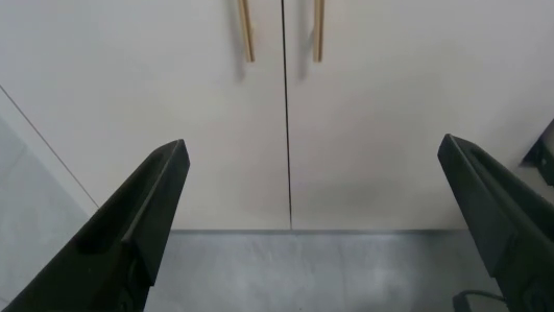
> what is the distance from camera to point (381,207) minus the distance to point (52,206)
Report lengths in cm.
10.3 cm
> what is the distance from camera to point (207,172) minus the distance to point (93,18)
Report lengths in cm.
20.6 cm
> what is the distance from camera to point (72,177) minus the distance to point (545,80)
Report lengths in cm.
13.8 cm
